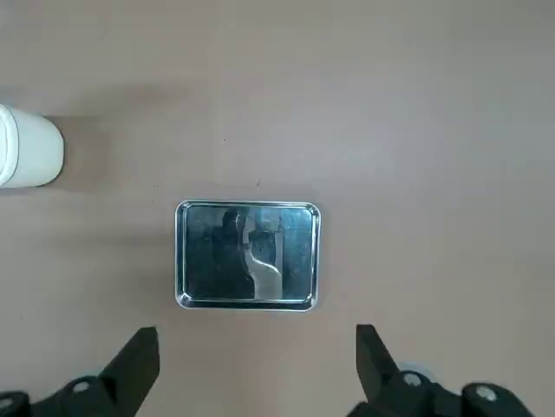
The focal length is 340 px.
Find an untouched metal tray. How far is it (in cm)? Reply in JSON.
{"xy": [247, 254], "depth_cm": 62.8}
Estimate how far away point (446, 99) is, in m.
0.614
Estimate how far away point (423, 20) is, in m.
0.602
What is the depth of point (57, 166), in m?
0.594
